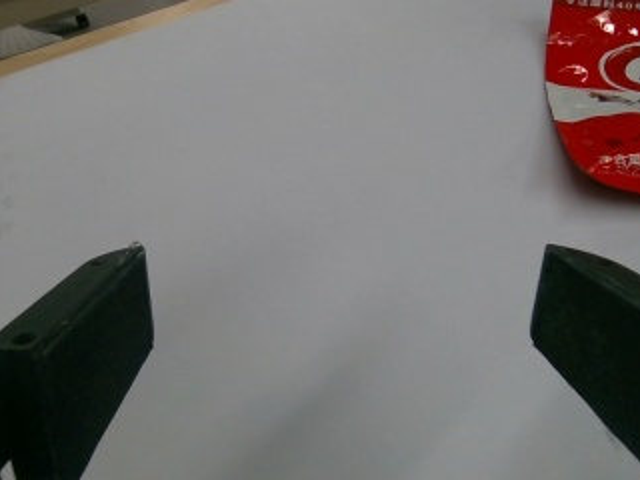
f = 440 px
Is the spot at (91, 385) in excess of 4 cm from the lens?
Yes
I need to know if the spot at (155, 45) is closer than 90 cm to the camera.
Yes
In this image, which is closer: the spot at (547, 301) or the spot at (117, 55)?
The spot at (547, 301)
